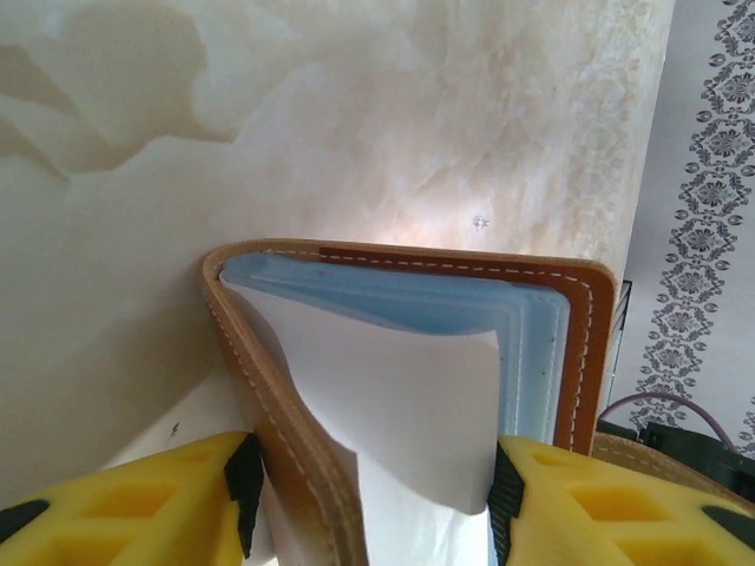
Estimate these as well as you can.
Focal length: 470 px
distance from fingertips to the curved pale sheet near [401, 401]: 1.7 centimetres
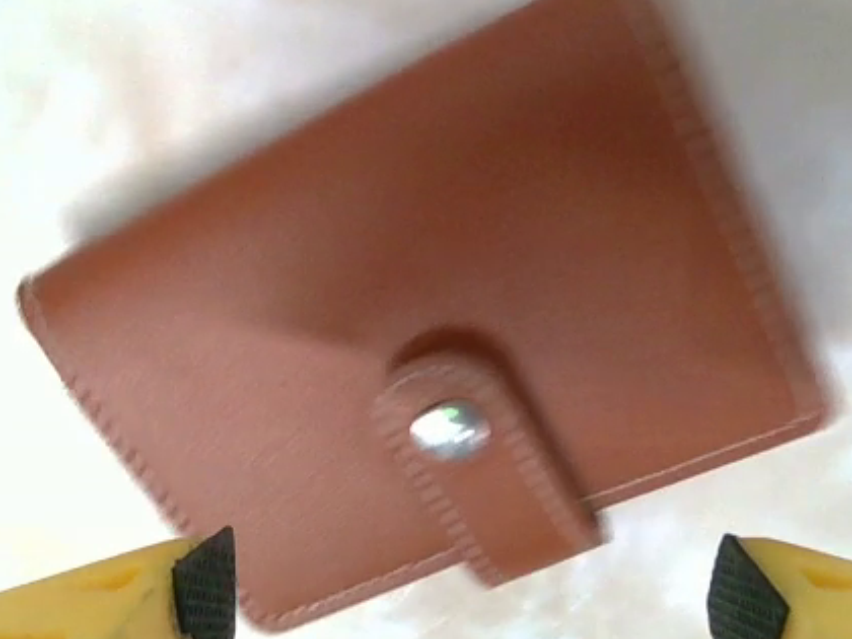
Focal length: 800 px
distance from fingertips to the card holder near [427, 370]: 3.2 centimetres
